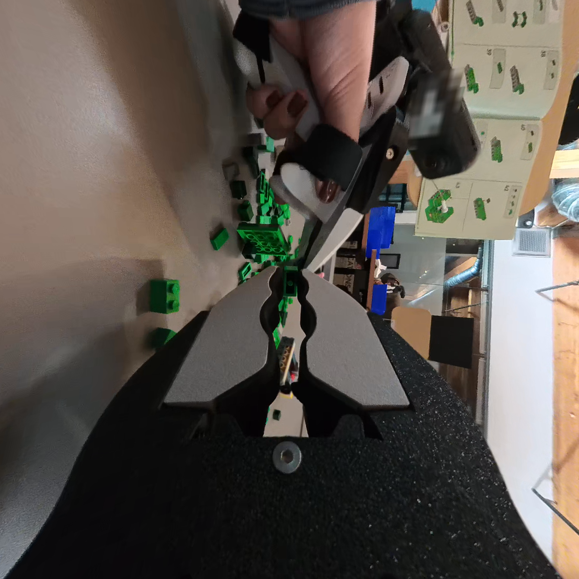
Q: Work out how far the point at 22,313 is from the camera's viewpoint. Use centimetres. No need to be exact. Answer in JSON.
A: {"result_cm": 7}
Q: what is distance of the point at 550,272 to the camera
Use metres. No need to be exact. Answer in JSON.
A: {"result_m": 3.14}
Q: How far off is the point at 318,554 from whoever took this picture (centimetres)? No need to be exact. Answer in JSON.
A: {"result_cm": 4}
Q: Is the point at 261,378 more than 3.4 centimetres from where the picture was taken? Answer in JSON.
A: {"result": true}
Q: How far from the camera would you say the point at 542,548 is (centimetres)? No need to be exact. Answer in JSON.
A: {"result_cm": 278}
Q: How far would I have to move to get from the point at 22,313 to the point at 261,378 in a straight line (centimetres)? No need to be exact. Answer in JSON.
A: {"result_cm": 8}
